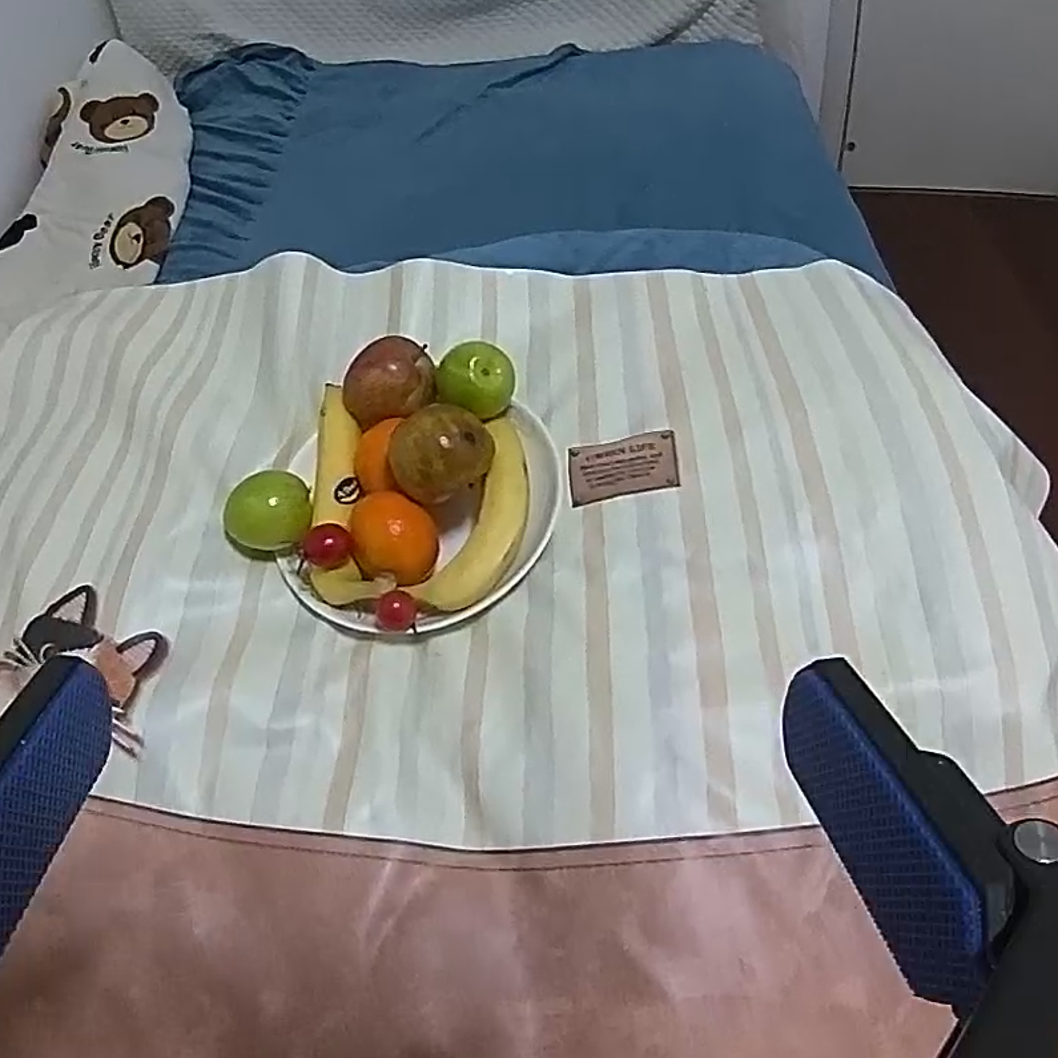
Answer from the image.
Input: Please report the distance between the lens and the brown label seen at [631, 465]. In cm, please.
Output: Maybe 51 cm.
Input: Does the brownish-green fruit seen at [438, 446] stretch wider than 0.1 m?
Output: no
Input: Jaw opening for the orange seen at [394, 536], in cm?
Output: roughly 6 cm
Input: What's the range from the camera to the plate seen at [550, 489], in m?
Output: The camera is 0.52 m from the plate seen at [550, 489].
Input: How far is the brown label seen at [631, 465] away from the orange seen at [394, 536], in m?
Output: Around 0.16 m, point to point.
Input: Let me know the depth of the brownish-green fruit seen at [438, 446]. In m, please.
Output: The depth is 0.48 m.
